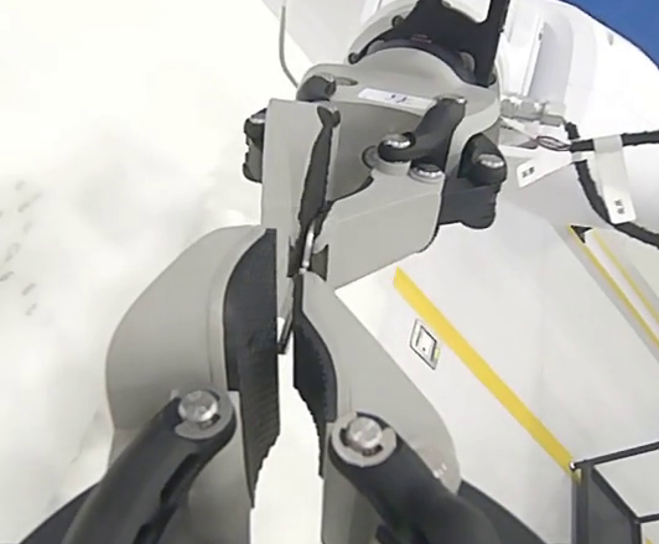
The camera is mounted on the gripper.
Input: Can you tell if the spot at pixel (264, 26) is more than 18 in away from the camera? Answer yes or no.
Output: Yes
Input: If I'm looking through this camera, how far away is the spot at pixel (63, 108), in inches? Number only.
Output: 14
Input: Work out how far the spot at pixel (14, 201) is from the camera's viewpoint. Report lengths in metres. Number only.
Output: 0.30
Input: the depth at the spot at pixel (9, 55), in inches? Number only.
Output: 13
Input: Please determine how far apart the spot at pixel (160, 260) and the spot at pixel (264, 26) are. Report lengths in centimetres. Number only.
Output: 32
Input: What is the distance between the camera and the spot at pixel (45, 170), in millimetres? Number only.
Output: 317
